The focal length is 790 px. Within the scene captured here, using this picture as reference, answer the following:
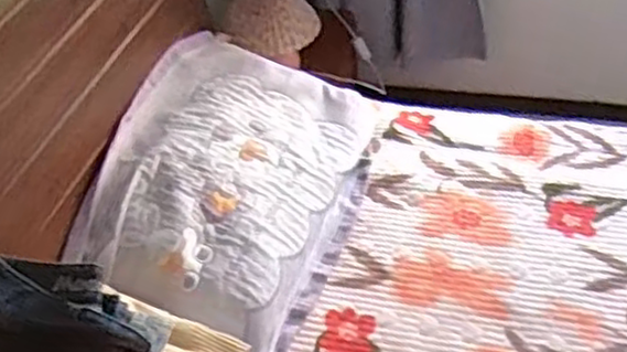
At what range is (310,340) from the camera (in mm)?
1269

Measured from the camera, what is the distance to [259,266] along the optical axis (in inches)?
50.67

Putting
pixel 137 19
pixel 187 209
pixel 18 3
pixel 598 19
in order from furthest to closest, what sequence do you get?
pixel 598 19 > pixel 137 19 > pixel 187 209 > pixel 18 3

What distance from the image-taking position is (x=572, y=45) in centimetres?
202.1

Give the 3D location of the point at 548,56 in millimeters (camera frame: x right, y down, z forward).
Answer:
(612, -310, 2044)

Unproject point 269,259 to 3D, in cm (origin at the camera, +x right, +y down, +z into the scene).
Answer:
(-7.1, 13.6, 129.9)

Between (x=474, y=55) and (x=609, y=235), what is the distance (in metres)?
0.81

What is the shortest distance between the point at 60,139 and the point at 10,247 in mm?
189

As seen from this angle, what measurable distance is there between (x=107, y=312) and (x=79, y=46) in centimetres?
47.6

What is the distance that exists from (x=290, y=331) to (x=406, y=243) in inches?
10.84

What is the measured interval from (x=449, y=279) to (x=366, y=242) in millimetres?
167

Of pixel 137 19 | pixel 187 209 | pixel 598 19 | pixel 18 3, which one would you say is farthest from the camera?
pixel 598 19

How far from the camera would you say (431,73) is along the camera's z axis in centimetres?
207.9

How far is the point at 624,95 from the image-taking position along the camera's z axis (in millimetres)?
2018

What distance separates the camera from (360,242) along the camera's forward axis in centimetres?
142.1

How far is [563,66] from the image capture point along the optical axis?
2044 mm

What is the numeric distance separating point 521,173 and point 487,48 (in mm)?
624

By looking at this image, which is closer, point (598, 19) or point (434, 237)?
point (434, 237)

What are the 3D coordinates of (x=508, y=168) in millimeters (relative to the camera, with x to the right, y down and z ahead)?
(378, -15, 1523)

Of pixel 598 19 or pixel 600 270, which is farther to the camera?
pixel 598 19

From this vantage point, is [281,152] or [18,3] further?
[281,152]

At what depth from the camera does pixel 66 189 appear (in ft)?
4.17

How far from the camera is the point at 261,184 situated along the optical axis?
1371 mm
